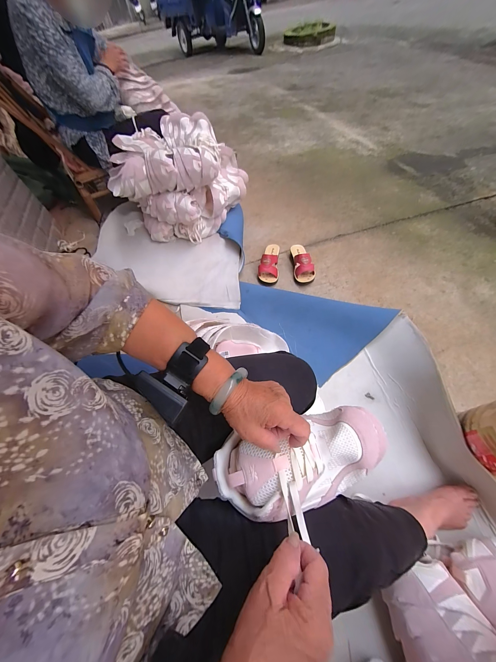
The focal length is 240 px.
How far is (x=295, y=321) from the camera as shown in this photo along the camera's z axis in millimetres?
878

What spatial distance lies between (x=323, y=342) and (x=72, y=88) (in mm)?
1395

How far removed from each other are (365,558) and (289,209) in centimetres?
139.0

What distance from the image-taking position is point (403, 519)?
45.0cm

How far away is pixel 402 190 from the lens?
1.39m

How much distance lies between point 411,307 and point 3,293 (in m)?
1.10

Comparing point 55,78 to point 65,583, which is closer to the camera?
point 65,583

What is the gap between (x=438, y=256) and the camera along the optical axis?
3.510 feet

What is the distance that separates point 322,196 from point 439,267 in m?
0.70

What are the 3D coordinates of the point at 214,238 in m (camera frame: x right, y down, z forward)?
(-0.166, -0.453, 1.166)

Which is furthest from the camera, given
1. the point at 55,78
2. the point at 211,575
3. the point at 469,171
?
the point at 469,171

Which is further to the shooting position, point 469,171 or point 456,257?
point 469,171

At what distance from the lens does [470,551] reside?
479mm

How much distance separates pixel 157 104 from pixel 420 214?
1.47 metres

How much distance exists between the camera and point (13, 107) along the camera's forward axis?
97.5 centimetres

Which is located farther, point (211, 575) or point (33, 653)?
point (211, 575)

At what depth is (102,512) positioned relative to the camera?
0.16m

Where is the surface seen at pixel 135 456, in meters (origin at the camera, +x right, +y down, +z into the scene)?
(-0.098, 0.109, 0.208)

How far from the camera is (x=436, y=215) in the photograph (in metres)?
1.24

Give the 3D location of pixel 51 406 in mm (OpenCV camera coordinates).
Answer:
(-141, 54, 171)

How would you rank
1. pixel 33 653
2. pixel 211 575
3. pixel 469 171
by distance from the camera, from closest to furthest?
pixel 33 653, pixel 211 575, pixel 469 171

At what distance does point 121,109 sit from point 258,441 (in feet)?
5.16

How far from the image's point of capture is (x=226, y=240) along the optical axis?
111.4cm
